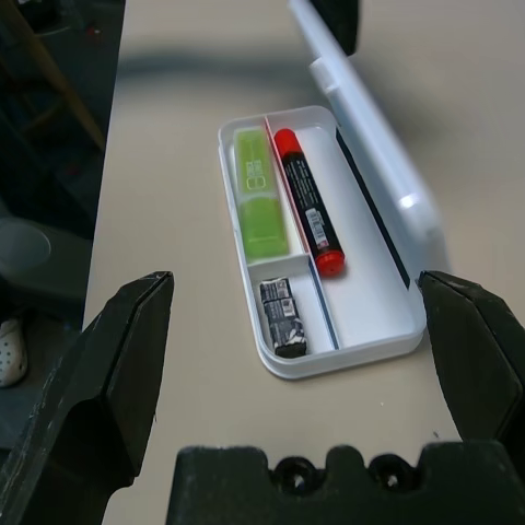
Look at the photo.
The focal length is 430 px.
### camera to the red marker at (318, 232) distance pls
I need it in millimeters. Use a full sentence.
In camera coordinates, the red marker at (318, 232) has a depth of 242 millimeters.

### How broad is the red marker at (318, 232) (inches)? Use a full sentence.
From the image, the width of the red marker at (318, 232) is estimated at 0.6 inches.

